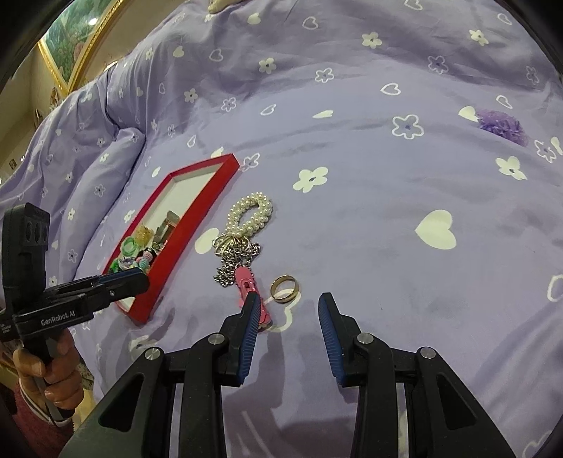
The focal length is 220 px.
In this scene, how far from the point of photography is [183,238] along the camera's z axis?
0.856 ft

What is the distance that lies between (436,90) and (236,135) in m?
0.403

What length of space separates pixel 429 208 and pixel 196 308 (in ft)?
0.768

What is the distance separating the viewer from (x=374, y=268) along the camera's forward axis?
0.151 meters

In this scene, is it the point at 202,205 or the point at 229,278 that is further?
the point at 202,205

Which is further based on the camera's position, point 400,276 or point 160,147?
point 160,147

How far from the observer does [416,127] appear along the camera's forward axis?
0.207 meters

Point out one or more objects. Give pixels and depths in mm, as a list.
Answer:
- pearl scrunchie (252, 215): 244 mm

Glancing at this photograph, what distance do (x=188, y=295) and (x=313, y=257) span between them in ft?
0.446

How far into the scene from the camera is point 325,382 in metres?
0.110

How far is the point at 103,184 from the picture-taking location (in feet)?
1.772

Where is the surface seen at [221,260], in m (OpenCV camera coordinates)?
(-0.067, 0.020, 0.219)

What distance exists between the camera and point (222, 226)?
258 mm

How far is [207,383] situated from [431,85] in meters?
0.466

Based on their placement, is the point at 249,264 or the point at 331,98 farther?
the point at 331,98

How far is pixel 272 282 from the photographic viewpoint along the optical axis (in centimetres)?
17.9

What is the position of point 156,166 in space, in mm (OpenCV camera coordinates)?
(-387, -224, 538)

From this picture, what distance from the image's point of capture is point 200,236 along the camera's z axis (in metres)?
0.262
